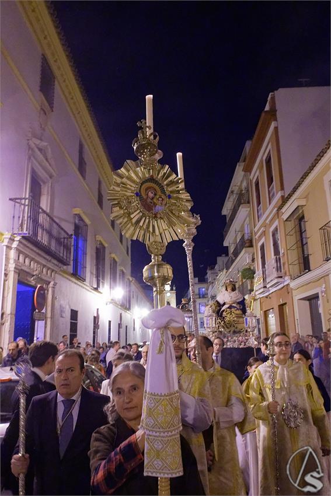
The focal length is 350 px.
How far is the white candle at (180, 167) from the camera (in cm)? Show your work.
Endpoints: (179, 152), (181, 179)
True span ≈ 19.7 cm
Span in the image = √((181 - 179)² + (179 - 152)²) = 27 px
Depth = focal length × true span / span in the image = 350 × 19.7 / 27 = 255.4 cm
